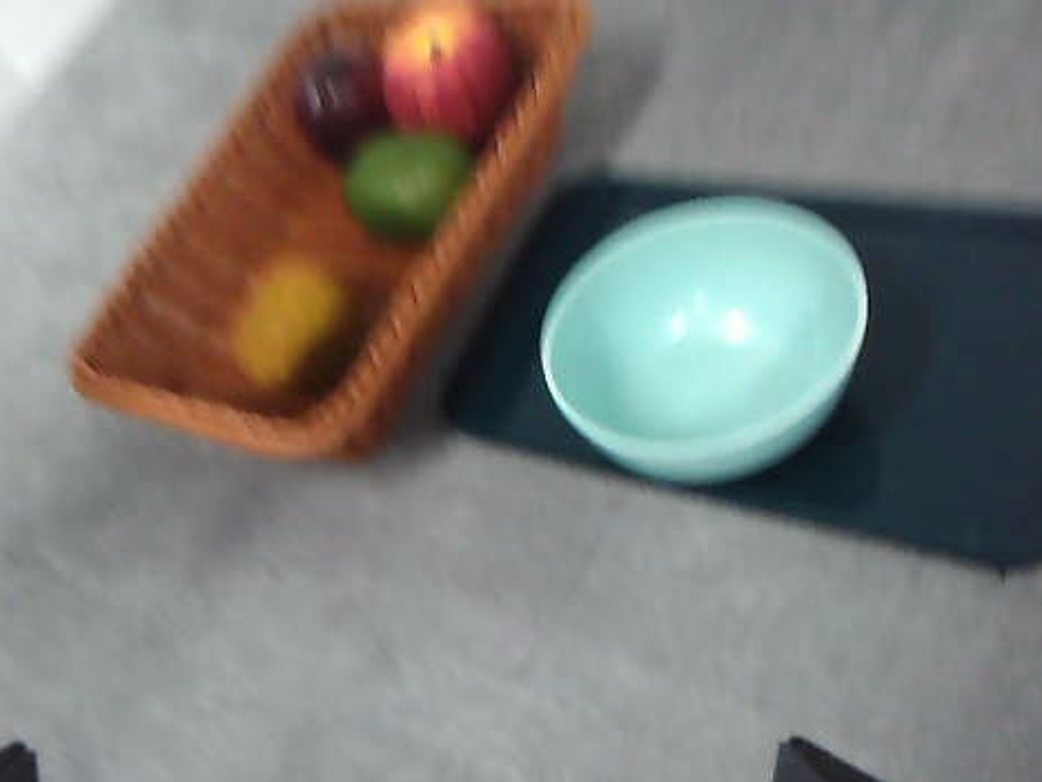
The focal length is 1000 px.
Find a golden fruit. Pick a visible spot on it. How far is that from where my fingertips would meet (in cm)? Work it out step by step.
Where the fingertips would meet: at (413, 772), depth ≈ 12.3 cm
Golden fruit: at (290, 319), depth ≈ 48.1 cm
Ahead = object depth - fingertip depth = 48.1 - 12.3 = 35.8 cm
Right of the fingertips ≈ -5.6 cm
Down from the fingertips ≈ -13.1 cm
Distance = sqrt(ahead^2 + right^2 + down^2) = sqrt(35.8^2 + (-5.6)^2 + (-13.1)^2) = 38.5 cm
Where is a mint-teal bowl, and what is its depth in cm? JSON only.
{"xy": [702, 337], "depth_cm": 43.8}
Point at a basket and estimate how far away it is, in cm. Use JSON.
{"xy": [208, 268], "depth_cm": 56.5}
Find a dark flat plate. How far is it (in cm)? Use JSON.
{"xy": [969, 424], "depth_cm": 38.3}
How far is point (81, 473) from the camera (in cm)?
57.4
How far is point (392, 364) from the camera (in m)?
0.448
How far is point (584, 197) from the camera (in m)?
0.516
